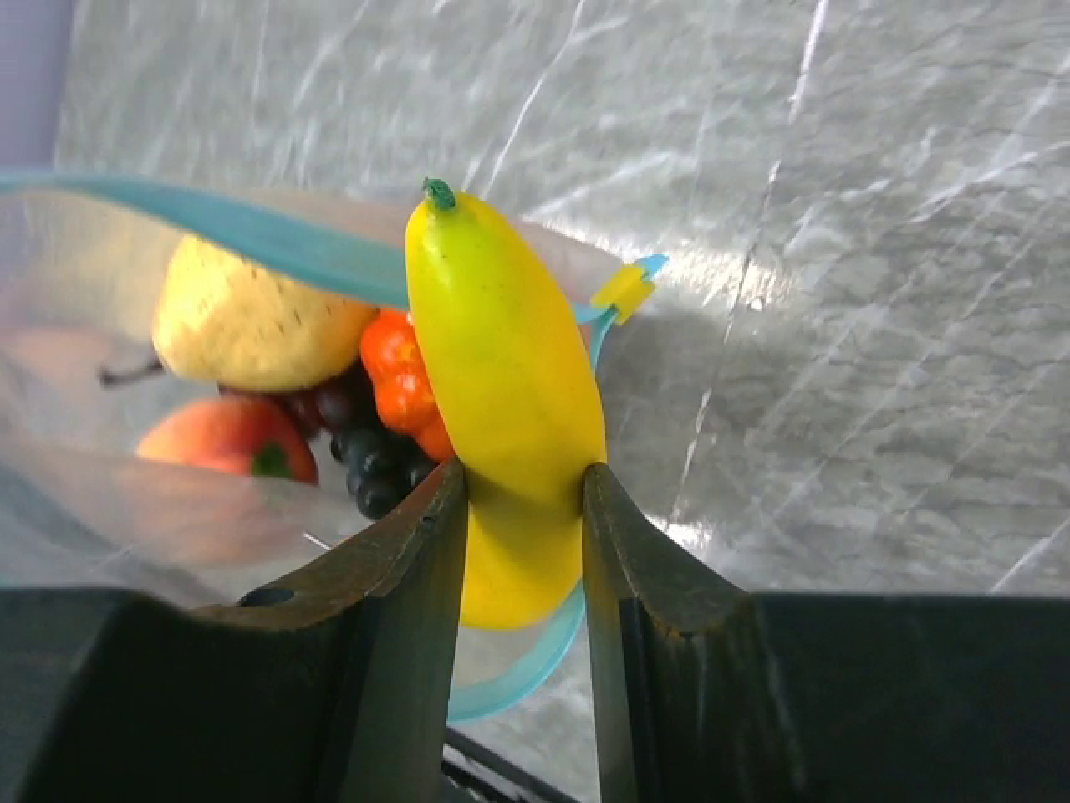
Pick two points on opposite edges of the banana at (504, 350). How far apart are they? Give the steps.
Physical size: about 9.5 cm
Opposite edges: (480, 200), (548, 612)
Apparent size = sqrt((548 - 480)^2 + (612 - 200)^2) = 418 px
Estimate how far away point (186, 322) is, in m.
0.232
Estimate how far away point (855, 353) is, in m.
0.268
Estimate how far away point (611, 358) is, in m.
0.310
